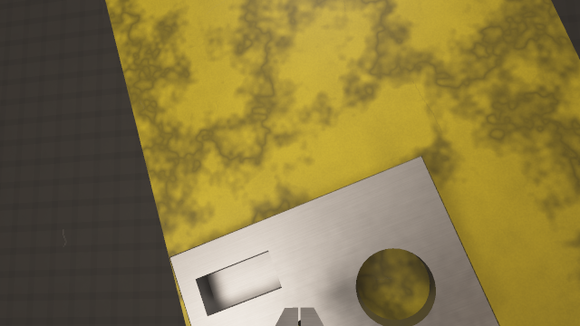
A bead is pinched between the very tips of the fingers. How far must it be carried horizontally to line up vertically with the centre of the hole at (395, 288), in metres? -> About 0.036 metres.
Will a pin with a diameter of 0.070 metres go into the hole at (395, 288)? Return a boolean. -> False
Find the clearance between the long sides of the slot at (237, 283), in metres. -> About 0.017 metres.
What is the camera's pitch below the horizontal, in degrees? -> About 77°.
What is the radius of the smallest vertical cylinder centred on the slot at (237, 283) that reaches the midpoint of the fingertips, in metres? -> About 0.033 metres.
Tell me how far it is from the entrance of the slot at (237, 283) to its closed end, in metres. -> About 0.014 metres.
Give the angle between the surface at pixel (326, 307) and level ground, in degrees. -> About 0°.
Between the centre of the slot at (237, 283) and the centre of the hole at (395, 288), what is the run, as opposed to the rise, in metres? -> About 0.066 metres.
